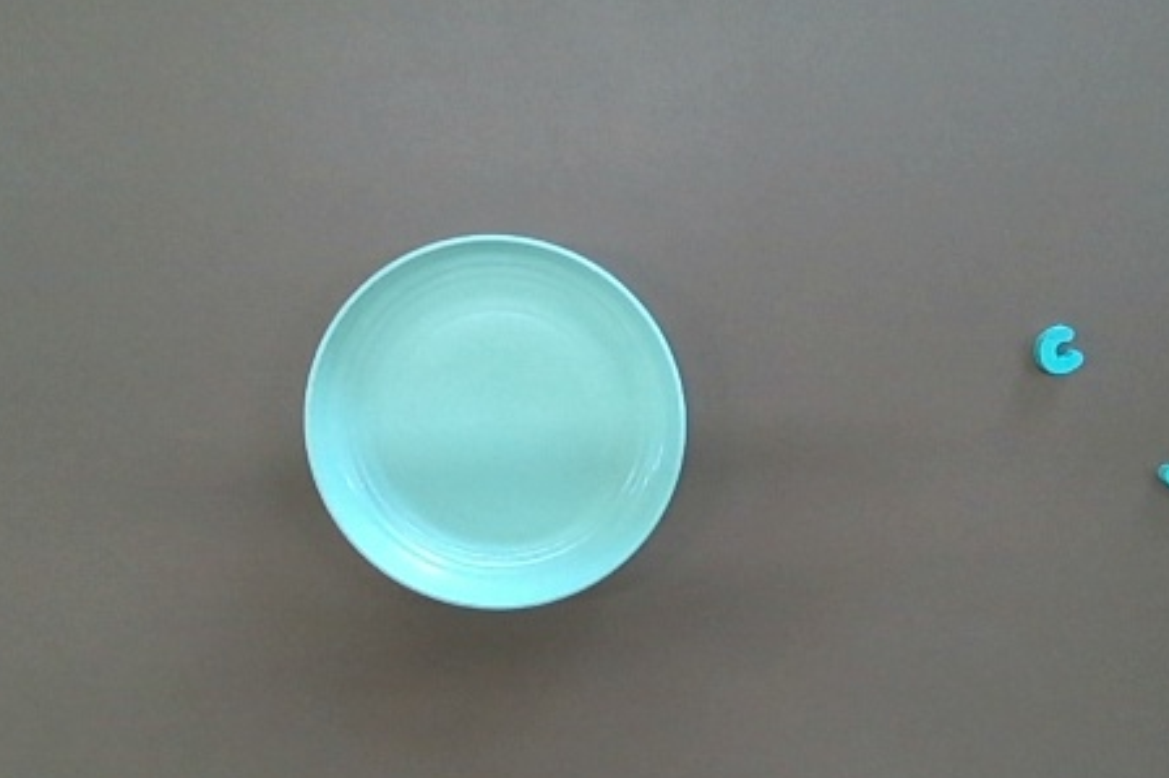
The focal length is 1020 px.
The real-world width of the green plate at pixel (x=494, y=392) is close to 196 mm.
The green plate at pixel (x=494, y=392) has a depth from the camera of 540 mm.
